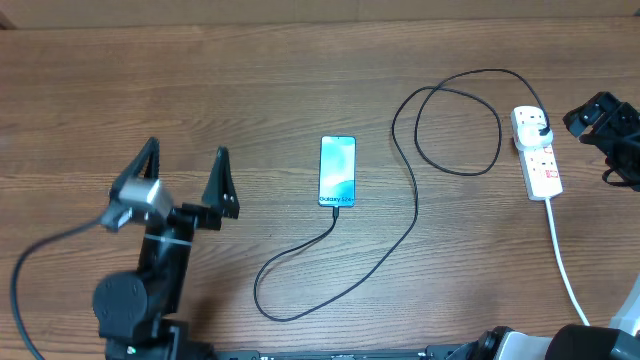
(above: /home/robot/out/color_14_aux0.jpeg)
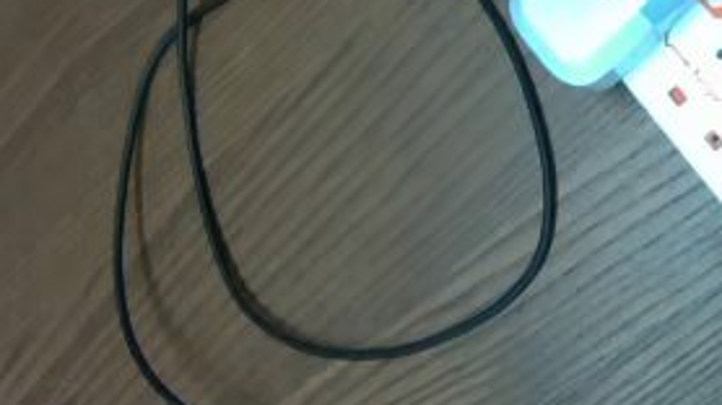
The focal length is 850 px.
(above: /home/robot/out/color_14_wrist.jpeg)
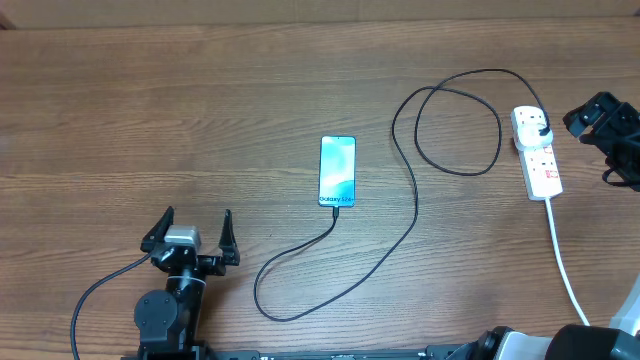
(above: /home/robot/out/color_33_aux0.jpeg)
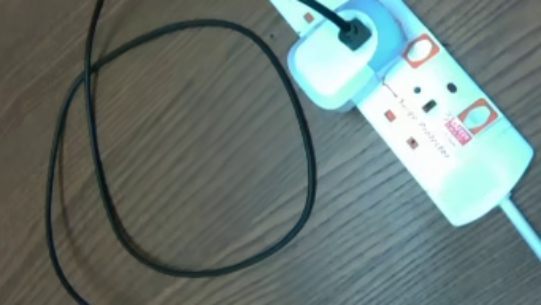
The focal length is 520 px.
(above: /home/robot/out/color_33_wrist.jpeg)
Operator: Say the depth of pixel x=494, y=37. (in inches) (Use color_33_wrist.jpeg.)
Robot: The depth is 12.7 in.
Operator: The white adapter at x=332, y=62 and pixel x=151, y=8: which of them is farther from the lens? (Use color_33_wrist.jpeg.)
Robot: Pixel x=151, y=8 is the more distant one.
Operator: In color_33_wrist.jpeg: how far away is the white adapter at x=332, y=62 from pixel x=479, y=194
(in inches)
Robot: Around 4.6 in.
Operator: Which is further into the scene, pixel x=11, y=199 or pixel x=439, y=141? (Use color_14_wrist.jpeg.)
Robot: Pixel x=11, y=199.
